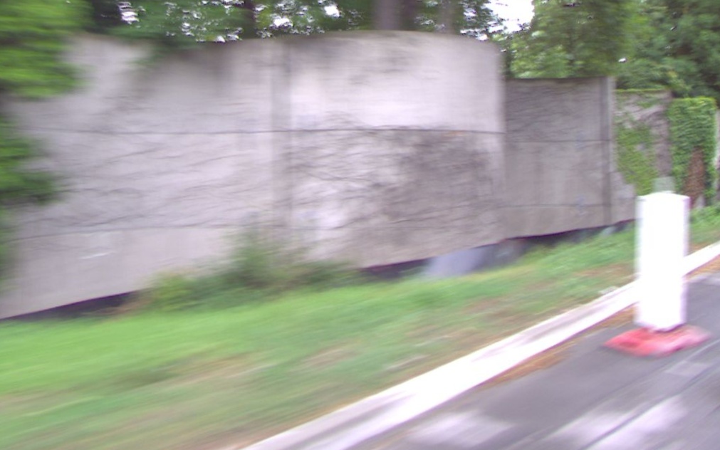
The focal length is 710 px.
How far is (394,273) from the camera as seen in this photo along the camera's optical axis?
11.1m

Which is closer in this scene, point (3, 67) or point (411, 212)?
point (3, 67)

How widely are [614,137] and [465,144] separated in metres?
7.31

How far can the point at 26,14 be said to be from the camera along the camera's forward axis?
23.6 ft

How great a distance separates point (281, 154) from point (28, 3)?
491 centimetres

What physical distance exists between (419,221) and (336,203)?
52.6 inches

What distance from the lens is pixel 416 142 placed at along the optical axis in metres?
11.3

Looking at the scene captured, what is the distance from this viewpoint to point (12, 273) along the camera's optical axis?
7.88 metres

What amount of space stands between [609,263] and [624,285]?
1743mm

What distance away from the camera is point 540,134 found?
58.4ft

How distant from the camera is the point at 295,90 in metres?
11.2

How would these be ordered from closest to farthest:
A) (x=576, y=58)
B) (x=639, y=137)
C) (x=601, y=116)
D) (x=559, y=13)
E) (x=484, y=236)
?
(x=484, y=236)
(x=601, y=116)
(x=639, y=137)
(x=559, y=13)
(x=576, y=58)

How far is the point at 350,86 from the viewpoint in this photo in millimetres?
11034

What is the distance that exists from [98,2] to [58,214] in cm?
499

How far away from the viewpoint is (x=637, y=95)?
21.3 m

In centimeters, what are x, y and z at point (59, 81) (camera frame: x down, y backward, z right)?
(-157, -765, -345)

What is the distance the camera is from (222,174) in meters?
11.6

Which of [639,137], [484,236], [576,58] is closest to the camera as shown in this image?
[484,236]

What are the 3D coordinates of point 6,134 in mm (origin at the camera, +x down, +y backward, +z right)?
(-935, -7257, -3871)

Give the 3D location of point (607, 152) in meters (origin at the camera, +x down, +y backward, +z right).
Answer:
(-1.71, -17.76, 5.81)

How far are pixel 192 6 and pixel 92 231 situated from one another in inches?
145

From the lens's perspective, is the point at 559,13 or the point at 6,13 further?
the point at 559,13

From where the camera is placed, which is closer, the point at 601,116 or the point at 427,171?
the point at 427,171
